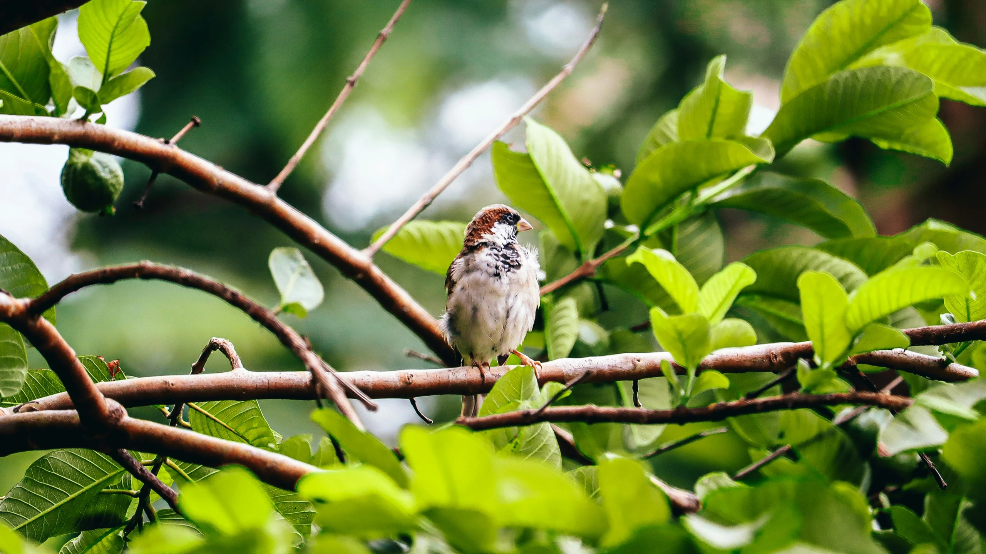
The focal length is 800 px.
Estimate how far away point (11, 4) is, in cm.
36.7
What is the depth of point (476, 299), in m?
0.782
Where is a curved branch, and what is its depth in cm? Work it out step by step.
Position in the image: (463, 377)
Edges: (29, 405), (974, 371)
Apparent size = sqrt((974 - 29)^2 + (405 - 371)^2) = 946 px
Real size: about 50.8 cm
Depth = focal length * real size / apparent size = 800 * 50.8 / 946 = 43.0 cm
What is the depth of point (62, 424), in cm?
37.9
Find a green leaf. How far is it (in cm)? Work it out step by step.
Position in the image: (866, 112)
Edges: (777, 112), (937, 112)
Apparent size = 937 - 777 = 160 px
Real size: about 10.9 cm
Depth = focal length * real size / apparent size = 800 * 10.9 / 160 = 54.5 cm
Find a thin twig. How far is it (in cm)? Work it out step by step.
Position in the image: (157, 173)
Edges: (135, 205), (193, 115)
Apparent size = sqrt((193 - 135)^2 + (205 - 115)^2) = 107 px
Real size: about 6.7 cm
Depth = focal length * real size / apparent size = 800 * 6.7 / 107 = 50.1 cm
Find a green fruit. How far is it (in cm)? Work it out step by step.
Position in the image: (92, 180)
Edges: (73, 148), (111, 214)
Apparent size = sqrt((111 - 73)^2 + (214 - 148)^2) = 76 px
Real size: about 4.7 cm
Depth = focal length * real size / apparent size = 800 * 4.7 / 76 = 49.5 cm
